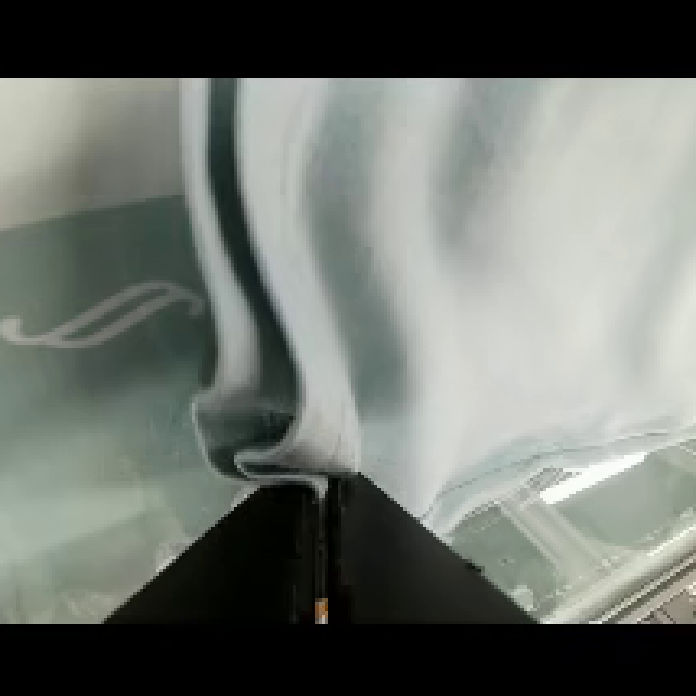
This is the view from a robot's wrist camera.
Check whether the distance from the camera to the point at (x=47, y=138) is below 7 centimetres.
Nope

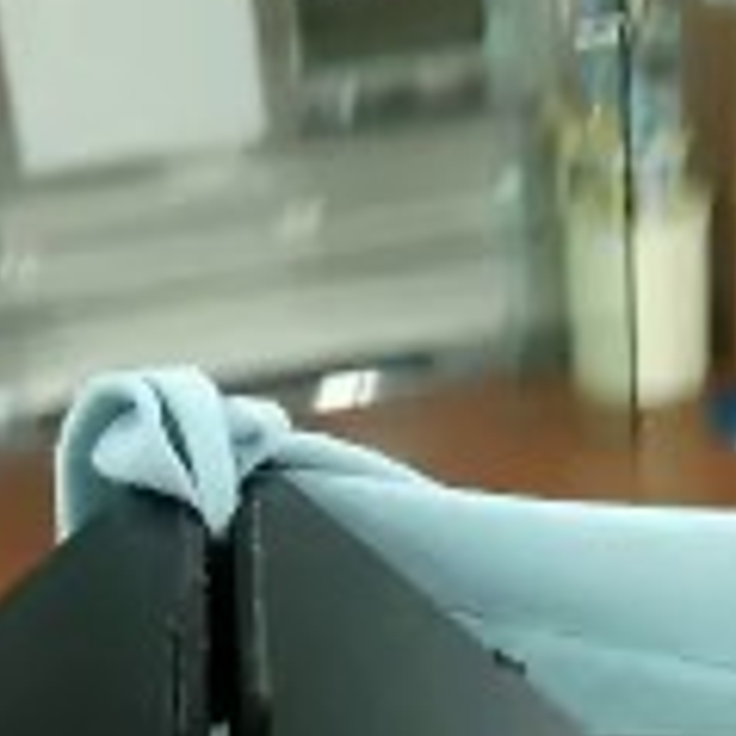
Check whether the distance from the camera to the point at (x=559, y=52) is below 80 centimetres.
Nope

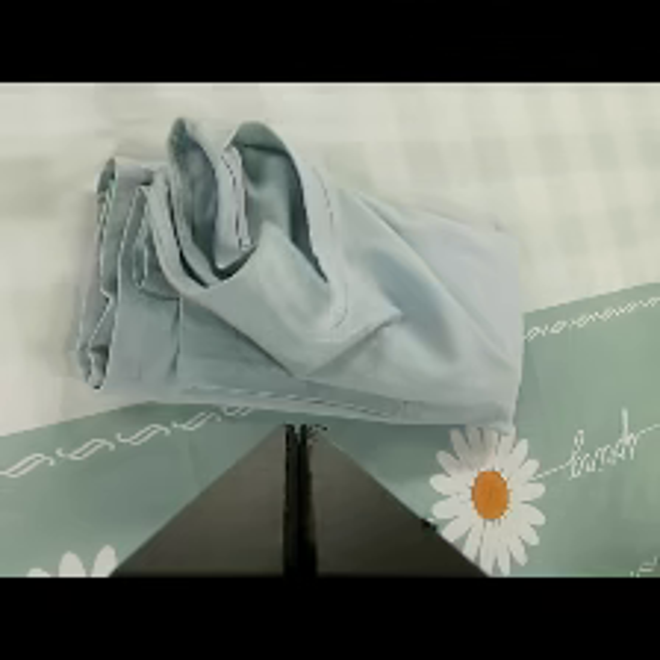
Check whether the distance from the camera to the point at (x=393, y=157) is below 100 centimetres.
Yep

